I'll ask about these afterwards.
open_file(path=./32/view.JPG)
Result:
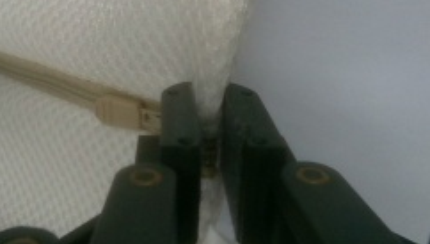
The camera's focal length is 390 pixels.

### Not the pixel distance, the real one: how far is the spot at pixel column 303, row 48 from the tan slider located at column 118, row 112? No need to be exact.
3 inches

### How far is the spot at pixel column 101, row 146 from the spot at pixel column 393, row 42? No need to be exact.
4 inches

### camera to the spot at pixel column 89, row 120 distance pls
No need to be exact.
5 inches

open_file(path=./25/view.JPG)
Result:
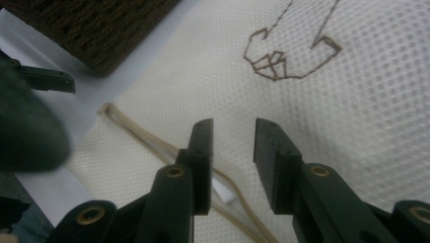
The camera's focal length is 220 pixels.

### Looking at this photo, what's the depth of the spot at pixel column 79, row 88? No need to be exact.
10 inches

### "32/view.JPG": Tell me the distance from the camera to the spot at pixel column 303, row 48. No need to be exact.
6 inches

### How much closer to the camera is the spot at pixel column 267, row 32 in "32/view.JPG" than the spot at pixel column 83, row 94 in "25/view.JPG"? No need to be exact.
4 inches

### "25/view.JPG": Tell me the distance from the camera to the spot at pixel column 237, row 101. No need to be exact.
7 inches

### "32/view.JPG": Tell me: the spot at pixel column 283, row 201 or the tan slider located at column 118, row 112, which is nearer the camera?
the spot at pixel column 283, row 201

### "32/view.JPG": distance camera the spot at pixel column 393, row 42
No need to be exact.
6 inches

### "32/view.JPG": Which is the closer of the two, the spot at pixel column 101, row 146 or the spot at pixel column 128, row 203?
the spot at pixel column 128, row 203

